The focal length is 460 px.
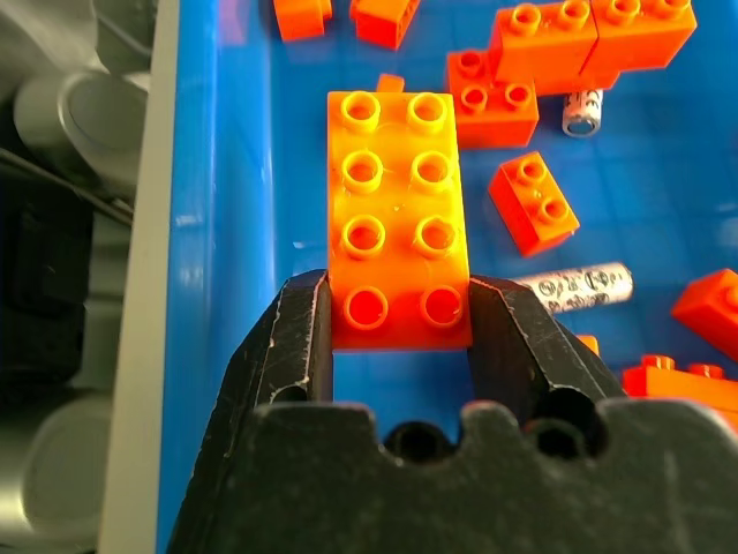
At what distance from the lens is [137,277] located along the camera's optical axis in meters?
0.176

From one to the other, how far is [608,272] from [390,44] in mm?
132

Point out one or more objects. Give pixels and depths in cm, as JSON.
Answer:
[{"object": "eight-stud orange brick", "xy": [398, 221], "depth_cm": 10.0}]

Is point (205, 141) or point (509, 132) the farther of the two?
point (509, 132)

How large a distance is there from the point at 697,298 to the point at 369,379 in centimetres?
11.4

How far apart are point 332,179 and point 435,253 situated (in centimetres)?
3.0

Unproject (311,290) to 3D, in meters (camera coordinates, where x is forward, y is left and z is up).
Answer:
(0.085, 0.010, -0.003)

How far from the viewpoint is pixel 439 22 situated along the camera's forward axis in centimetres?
20.5

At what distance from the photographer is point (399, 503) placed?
0.164ft

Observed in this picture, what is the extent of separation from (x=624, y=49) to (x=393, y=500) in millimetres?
172

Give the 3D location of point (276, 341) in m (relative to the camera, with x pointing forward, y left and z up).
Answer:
(0.070, 0.014, -0.010)

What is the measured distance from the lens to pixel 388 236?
9.9 centimetres

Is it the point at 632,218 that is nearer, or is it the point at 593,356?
the point at 593,356

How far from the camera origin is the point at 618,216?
17.6 cm

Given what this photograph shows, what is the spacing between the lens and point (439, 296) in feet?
0.311

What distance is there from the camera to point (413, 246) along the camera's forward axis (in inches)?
3.83

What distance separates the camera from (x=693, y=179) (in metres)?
0.180

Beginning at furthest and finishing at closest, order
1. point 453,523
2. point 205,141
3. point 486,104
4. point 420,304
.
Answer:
point 486,104, point 205,141, point 420,304, point 453,523
